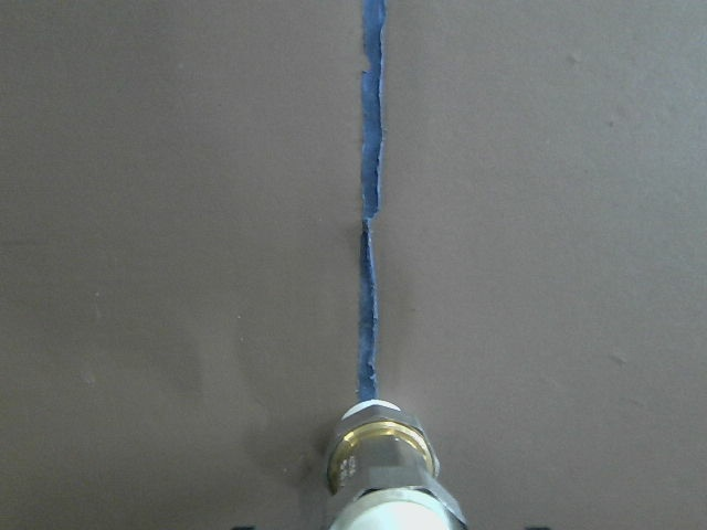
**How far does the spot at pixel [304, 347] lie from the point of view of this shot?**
21.3 cm

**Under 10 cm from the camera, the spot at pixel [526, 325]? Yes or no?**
no

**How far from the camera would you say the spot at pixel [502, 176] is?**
20.9 cm

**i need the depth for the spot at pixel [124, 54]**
19.7 cm

